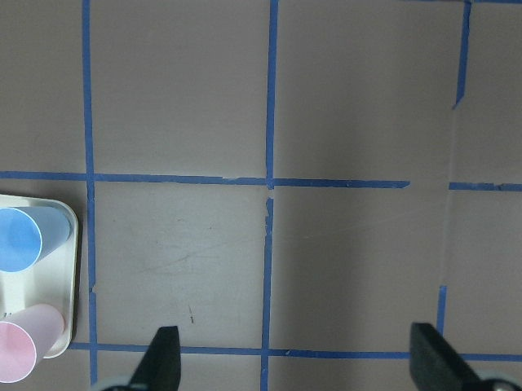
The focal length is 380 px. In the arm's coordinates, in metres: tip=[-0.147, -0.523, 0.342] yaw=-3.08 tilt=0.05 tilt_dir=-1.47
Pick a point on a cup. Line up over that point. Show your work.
Cup: pixel (29, 331)
Going straight down, the gripper lands at: (275, 222)
Error right in the image ≈ -0.296 m
Error up in the image ≈ -0.114 m
Image right, in the arm's axes = (cos(yaw), sin(yaw)) = (cos(-3.08), sin(-3.08)) = (-0.998, -0.062)
Image up, in the arm's axes = (-sin(yaw), cos(yaw)) = (0.062, -0.998)
Move = error right × image right + error up × image up = -0.296 × (-0.998, -0.062) + (-0.114) × (0.062, -0.998) = (0.288, 0.132) m
Target = tip + move = (-0.147, -0.523) + (0.288, 0.132) = (0.141, -0.391) m
Distance to move = √(0.288² + 0.132²) = 0.317 m
Lined up before moving (within 0.02 m)? 0.317 ≥ 0.02, so no
